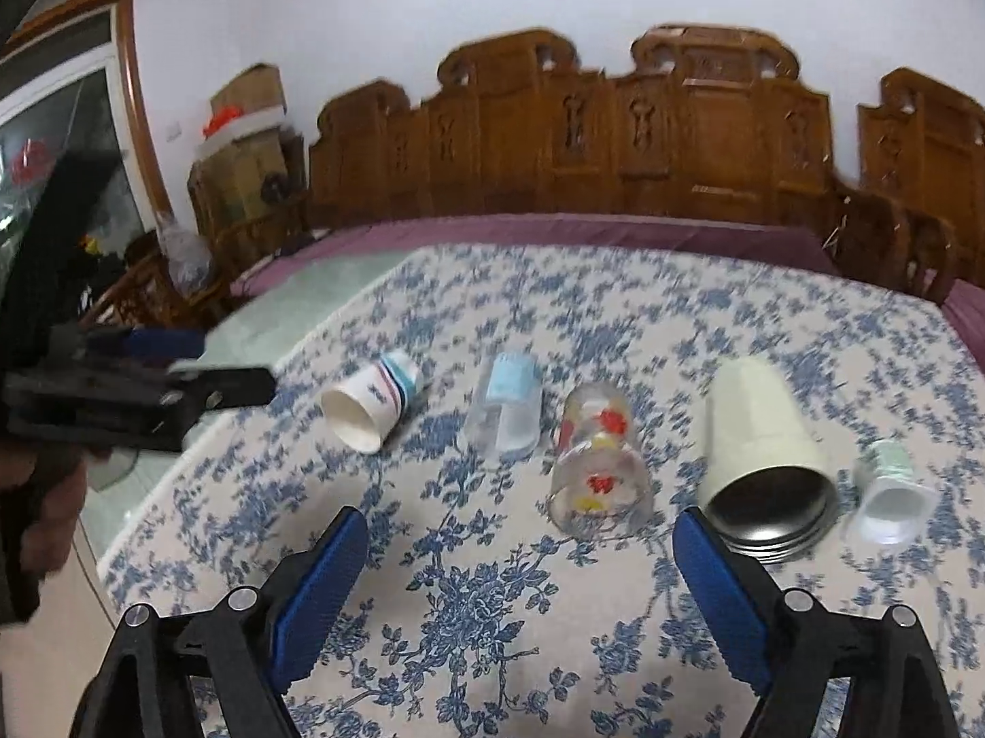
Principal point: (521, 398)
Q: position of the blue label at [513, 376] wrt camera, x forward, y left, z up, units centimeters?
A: (33.4, 0.6, 1.9)
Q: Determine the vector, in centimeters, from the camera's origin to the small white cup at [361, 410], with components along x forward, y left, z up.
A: (34.1, 13.6, -0.9)
